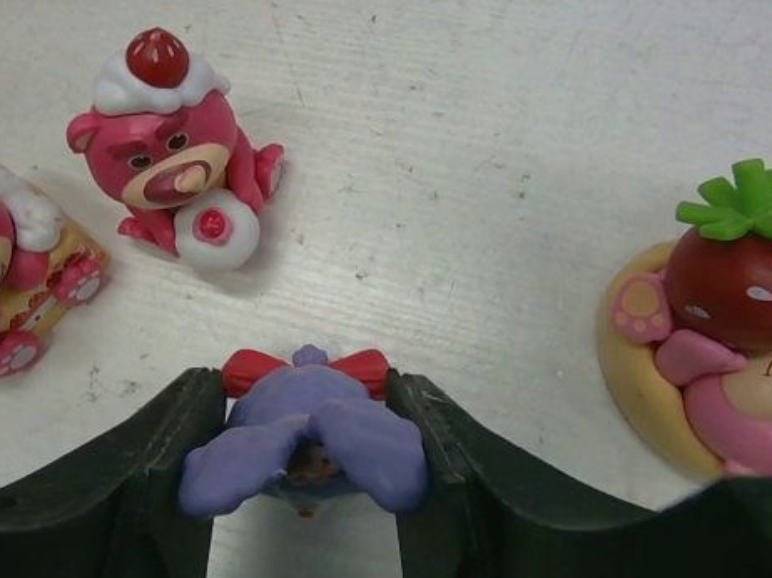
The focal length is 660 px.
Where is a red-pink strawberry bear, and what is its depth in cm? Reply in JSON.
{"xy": [159, 137], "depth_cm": 14.5}
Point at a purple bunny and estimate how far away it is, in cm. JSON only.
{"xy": [308, 438], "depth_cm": 11.7}
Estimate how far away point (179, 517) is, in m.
0.107
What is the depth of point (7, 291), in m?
0.170
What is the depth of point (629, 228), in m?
0.178
